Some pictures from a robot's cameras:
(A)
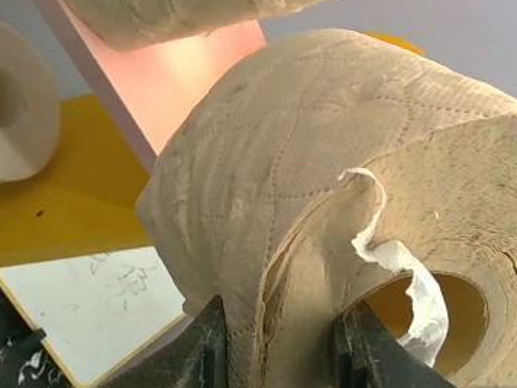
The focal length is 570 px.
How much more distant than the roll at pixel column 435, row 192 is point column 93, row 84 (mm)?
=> roughly 164 mm
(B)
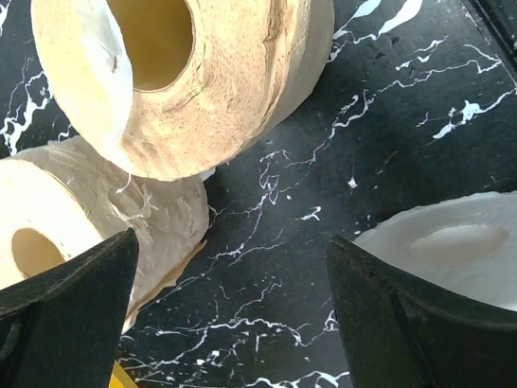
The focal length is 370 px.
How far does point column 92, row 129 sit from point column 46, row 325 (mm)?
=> roughly 97 mm
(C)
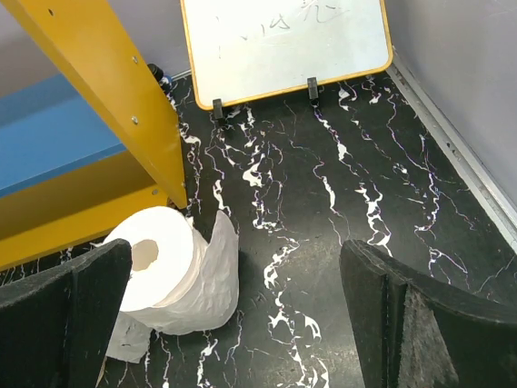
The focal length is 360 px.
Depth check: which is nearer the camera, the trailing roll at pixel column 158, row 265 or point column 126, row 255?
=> point column 126, row 255
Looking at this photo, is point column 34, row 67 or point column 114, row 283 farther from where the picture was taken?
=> point column 34, row 67
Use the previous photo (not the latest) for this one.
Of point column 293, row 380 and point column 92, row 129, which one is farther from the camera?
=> point column 293, row 380
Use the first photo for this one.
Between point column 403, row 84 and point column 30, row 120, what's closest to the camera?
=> point column 403, row 84
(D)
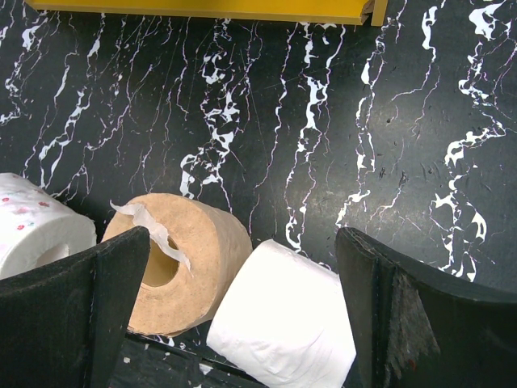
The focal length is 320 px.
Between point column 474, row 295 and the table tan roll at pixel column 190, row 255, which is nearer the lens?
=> point column 474, row 295
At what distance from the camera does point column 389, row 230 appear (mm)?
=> roughly 316 mm
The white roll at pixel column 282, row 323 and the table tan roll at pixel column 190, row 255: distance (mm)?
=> roughly 85 mm
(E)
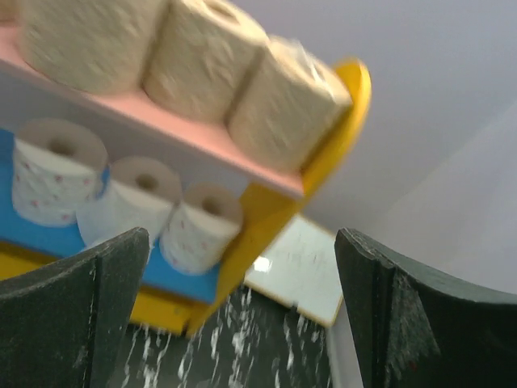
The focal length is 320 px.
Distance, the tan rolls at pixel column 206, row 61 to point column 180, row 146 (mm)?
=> roughly 87 mm
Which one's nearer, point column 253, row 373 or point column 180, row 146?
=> point column 180, row 146
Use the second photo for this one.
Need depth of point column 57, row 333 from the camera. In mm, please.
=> roughly 83 mm
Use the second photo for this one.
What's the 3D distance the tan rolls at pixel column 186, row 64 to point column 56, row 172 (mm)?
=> roughly 86 mm
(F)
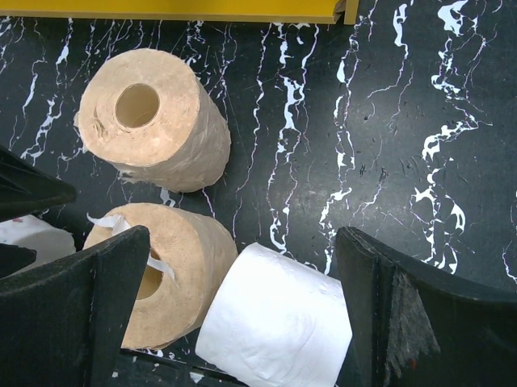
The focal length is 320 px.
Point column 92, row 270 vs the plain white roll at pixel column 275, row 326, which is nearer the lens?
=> point column 92, row 270
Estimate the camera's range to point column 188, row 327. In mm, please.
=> roughly 231 mm
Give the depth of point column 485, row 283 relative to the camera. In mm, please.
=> roughly 293 mm
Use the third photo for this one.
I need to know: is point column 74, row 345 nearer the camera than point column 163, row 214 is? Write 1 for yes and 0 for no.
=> 1
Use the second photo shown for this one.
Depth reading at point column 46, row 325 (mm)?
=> roughly 78 mm
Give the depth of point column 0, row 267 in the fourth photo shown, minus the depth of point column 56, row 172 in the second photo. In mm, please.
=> 113 mm
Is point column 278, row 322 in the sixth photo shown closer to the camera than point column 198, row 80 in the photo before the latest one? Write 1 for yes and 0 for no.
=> 1
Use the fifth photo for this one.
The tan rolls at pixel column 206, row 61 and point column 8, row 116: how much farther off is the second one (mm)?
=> roughly 382 mm
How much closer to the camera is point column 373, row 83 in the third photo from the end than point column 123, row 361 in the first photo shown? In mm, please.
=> 430 mm
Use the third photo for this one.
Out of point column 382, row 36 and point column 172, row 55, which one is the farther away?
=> point column 172, row 55
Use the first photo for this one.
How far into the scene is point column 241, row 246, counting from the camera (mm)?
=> roughly 121 mm
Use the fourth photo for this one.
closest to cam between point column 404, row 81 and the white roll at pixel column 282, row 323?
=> the white roll at pixel column 282, row 323
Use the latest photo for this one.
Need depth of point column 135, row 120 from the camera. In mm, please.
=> roughly 290 mm
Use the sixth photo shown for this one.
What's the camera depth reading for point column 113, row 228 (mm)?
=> roughly 253 mm
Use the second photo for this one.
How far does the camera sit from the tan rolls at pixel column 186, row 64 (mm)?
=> roughly 143 mm
